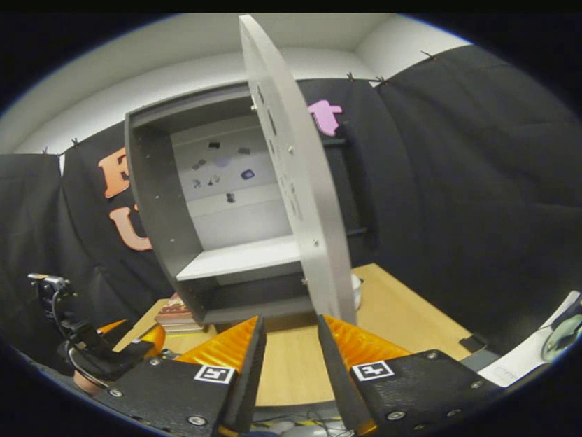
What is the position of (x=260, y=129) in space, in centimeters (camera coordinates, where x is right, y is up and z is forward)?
(-12.3, 42.1, 85.1)

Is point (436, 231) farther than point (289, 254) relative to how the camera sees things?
Yes

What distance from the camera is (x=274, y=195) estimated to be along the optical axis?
0.905 m

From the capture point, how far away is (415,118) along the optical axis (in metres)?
0.943

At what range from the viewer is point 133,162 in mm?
504

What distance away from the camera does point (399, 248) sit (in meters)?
1.143

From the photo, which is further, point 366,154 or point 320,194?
point 366,154

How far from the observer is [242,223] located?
911mm

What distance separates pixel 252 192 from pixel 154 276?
793 millimetres

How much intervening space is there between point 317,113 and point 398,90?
51.7cm

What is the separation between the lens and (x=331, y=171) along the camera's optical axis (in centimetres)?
108.0

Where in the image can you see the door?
[298,186]

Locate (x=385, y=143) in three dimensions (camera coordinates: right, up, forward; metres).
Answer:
(0.508, 0.469, 1.071)

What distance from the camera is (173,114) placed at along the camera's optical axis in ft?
1.729

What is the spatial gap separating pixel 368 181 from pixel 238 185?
2.149 ft

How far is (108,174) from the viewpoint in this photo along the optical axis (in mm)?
920

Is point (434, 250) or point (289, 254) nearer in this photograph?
point (289, 254)

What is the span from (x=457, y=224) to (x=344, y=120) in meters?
0.842
